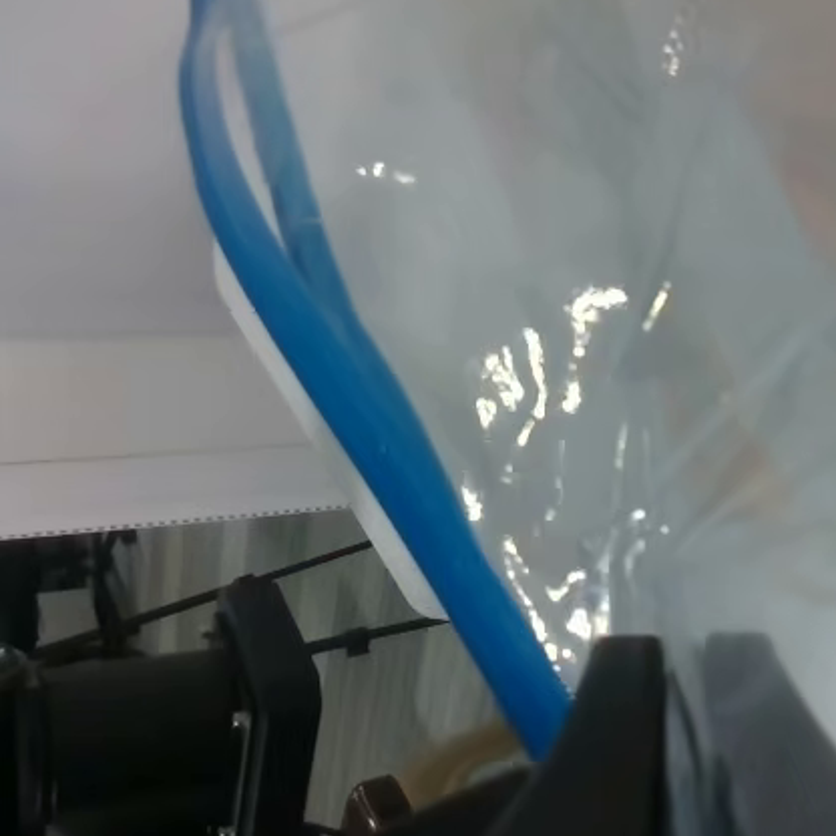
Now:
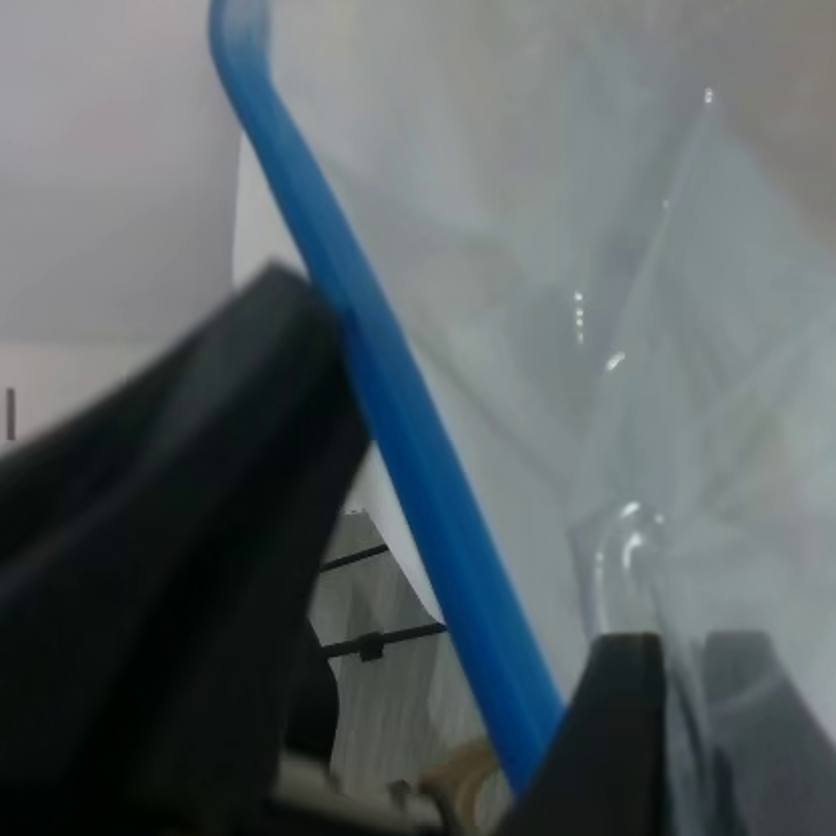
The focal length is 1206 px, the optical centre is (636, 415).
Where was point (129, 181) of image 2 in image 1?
[112, 175]
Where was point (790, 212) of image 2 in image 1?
[773, 204]
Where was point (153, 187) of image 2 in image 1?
[136, 181]
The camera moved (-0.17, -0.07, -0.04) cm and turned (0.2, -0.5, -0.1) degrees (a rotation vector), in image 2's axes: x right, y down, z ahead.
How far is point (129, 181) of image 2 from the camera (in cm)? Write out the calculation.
In image 1: (112, 175)
Lens distortion: small
Without the rotation = (112, 175) rotated by (-0.2, 0.5, 0.1) degrees = (125, 179)
Parallax in x = 125 - 129 = -4 px, too small to triangulate
Depth by eye ≈ 95.6 cm
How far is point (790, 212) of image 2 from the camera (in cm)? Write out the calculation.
In image 1: (773, 204)
Lens distortion: small
Without the rotation = (773, 204) rotated by (-0.2, 0.5, 0.1) degrees = (784, 208)
Parallax in x = 784 - 790 = -6 px, too small to triangulate
Depth by eye ≈ 34.7 cm
